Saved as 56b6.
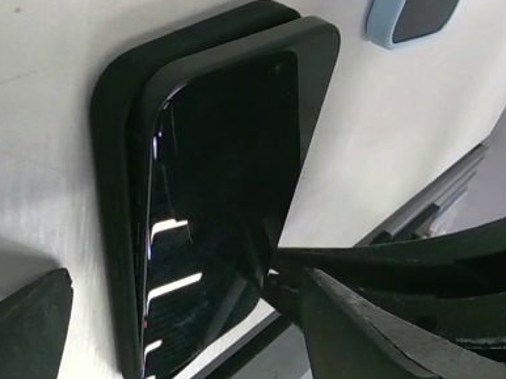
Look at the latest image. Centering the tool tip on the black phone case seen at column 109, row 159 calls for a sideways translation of two centimetres left.
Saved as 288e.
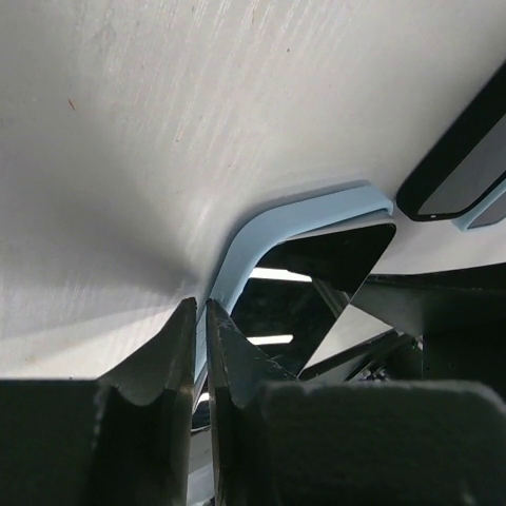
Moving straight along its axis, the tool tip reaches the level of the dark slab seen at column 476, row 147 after six centimetres.
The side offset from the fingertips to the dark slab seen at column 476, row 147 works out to eleven centimetres right.
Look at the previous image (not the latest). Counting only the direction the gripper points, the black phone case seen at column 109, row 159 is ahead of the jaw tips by one centimetre.
